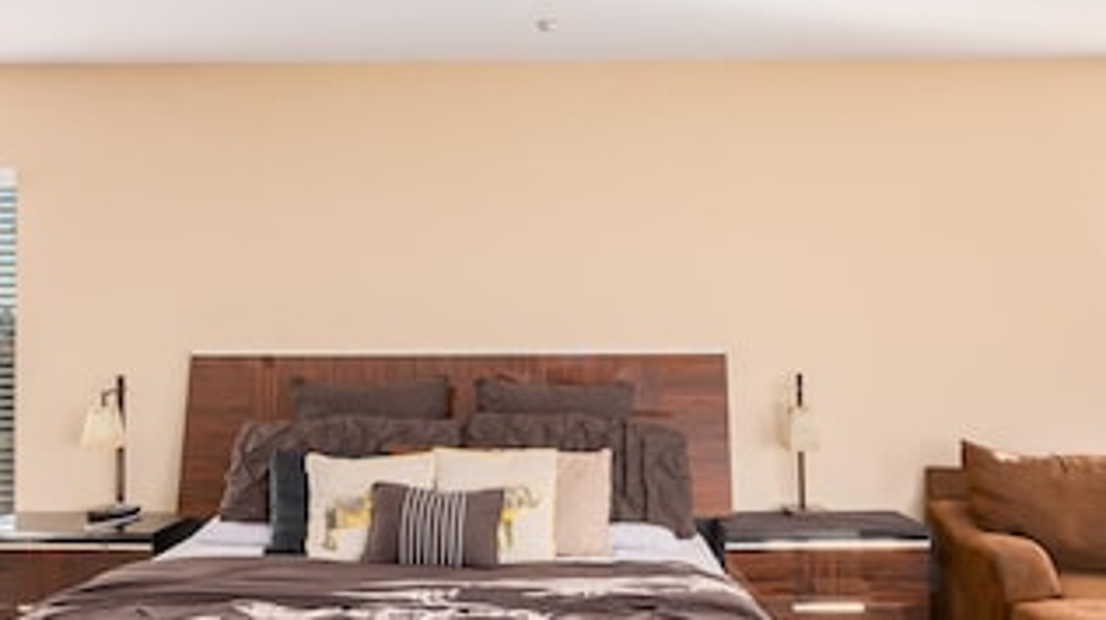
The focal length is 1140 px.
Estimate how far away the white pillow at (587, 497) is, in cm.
387.3
